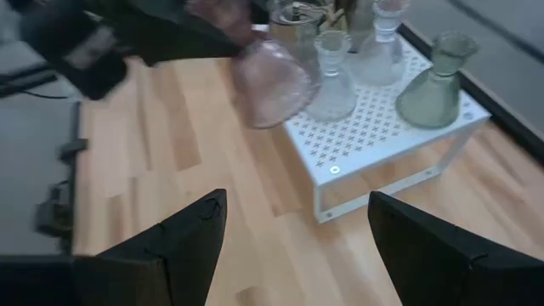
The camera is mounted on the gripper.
(1) closer one? pixel x=490, y=231 / pixel x=11, y=177
Use a full sentence.
Solution: Between pixel x=490, y=231 and pixel x=11, y=177, the one more in the foreground is pixel x=490, y=231.
(2) Pixel x=144, y=173 and pixel x=480, y=171: which is further from the camera? Use a full sentence.
Solution: Comparing pixel x=144, y=173 with pixel x=480, y=171, the object at greater depth is pixel x=144, y=173.
(3) Would you say pixel x=473, y=167 sits under 87 centimetres away from the camera? True or false?
Solution: true
